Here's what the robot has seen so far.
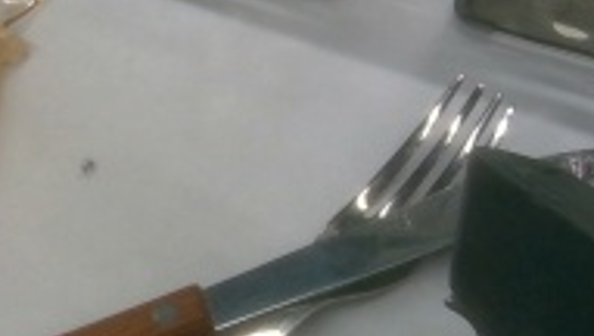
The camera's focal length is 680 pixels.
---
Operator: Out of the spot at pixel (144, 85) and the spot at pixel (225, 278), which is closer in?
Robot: spot at pixel (225, 278)
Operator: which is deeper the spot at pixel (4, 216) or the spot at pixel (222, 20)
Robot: spot at pixel (222, 20)
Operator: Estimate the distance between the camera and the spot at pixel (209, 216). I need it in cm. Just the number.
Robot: 18.6
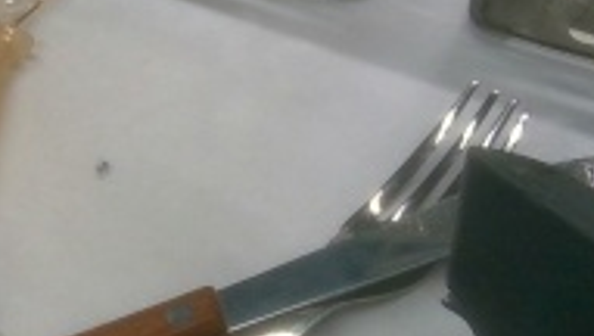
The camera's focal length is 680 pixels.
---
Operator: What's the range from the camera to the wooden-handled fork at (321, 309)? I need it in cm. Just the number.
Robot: 16.2
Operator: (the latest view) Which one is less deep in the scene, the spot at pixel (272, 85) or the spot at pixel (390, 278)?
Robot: spot at pixel (390, 278)
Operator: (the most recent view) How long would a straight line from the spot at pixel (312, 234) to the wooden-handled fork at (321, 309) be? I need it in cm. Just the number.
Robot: 2.6
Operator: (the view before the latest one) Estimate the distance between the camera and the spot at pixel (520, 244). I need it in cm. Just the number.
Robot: 8.8
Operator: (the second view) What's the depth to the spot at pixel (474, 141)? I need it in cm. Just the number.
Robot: 19.5
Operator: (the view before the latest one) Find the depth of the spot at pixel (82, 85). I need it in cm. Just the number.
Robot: 21.9
